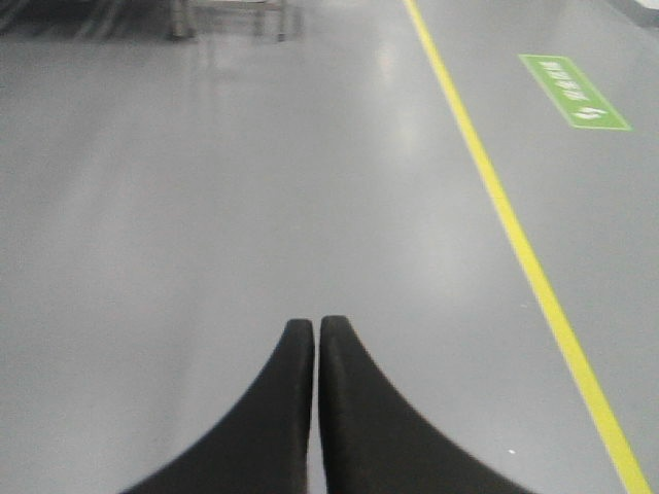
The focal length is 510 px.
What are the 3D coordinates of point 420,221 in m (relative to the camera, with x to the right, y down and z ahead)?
(0.339, -0.007, 1.675)

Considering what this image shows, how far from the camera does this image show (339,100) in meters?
2.260

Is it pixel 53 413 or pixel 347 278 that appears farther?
pixel 347 278

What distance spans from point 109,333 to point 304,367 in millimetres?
1312

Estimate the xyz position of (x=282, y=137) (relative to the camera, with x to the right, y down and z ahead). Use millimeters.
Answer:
(-138, -342, 2001)

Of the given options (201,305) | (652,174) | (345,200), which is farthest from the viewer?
(652,174)

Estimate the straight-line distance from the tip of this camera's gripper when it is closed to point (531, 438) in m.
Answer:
1.219

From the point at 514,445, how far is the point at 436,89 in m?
1.702

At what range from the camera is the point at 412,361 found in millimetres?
1273

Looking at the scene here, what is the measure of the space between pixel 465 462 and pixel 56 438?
1.232 meters

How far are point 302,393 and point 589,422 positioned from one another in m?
1.342

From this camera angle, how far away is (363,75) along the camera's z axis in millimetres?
2458

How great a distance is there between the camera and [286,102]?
87.14 inches

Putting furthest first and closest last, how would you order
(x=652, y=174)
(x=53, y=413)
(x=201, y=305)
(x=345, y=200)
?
(x=652, y=174)
(x=345, y=200)
(x=201, y=305)
(x=53, y=413)

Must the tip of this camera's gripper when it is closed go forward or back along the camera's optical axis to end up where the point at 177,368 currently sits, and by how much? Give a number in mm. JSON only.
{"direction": "forward", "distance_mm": 1090}

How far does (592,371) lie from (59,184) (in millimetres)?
1679

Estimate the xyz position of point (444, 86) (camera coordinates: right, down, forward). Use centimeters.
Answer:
(60.2, -65.3, 242.8)

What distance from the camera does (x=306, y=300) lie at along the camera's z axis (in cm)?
139.2

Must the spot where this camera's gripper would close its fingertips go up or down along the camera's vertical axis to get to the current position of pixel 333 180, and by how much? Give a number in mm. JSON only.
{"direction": "up", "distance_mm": 186}

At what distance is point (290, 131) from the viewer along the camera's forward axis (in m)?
2.038

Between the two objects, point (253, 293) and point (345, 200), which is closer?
point (253, 293)

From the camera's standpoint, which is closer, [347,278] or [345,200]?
[347,278]

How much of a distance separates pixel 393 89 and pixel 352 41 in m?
0.550

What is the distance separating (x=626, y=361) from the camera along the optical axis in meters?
1.319

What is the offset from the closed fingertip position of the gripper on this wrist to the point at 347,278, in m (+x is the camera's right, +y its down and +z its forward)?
(0.086, 0.127, 1.343)

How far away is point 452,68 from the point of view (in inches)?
101.90

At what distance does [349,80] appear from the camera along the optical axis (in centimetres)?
240.9
